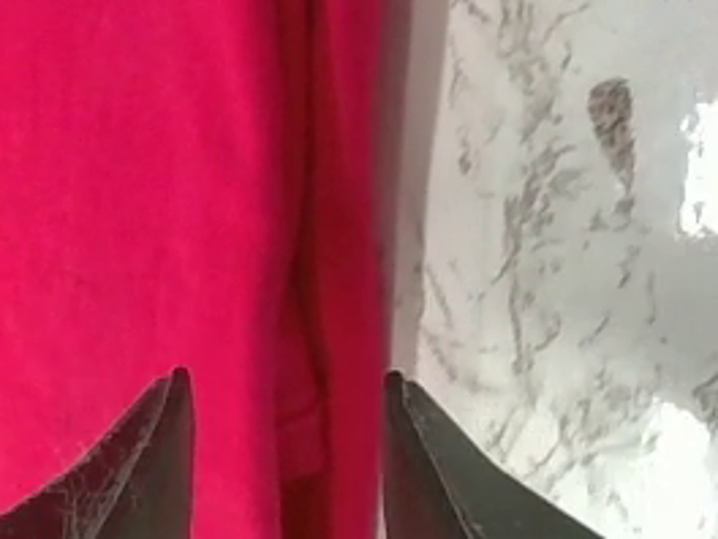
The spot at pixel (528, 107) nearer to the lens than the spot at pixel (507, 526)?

No.

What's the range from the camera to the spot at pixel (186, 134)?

181 millimetres.

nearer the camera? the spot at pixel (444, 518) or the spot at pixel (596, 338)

The spot at pixel (444, 518).

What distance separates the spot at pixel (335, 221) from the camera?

175 millimetres.

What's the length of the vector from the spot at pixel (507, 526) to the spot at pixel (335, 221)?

88 millimetres.

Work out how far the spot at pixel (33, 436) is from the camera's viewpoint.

240 millimetres.

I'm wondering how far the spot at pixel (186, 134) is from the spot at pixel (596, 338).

76 millimetres.

